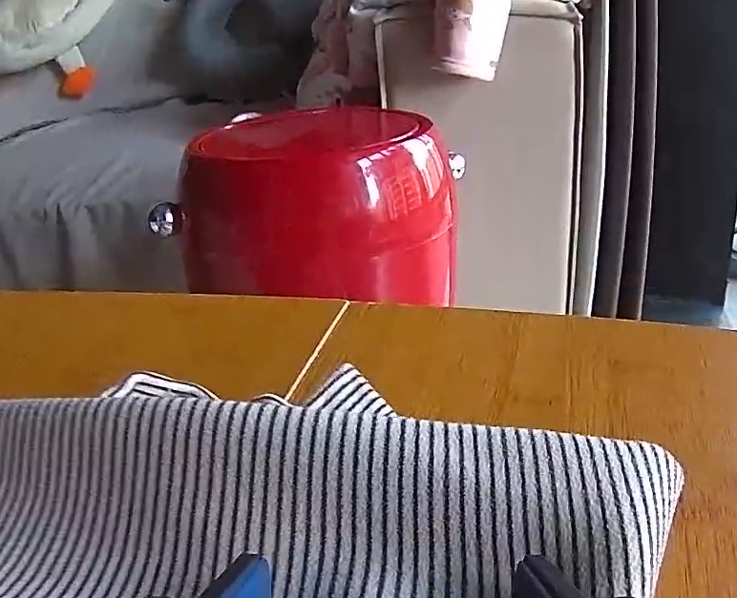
How far does the point at [357, 58] lie from the point of view of this shot? Round it.
35in
From the camera, how far is the point at [10, 33]? Round it.
57in
Which one is closer to the lens, the point at [514, 50] or the point at [52, 563], in this image?
the point at [52, 563]
Which of the point at [288, 17] and the point at [478, 127] is the camera farther from?
the point at [288, 17]
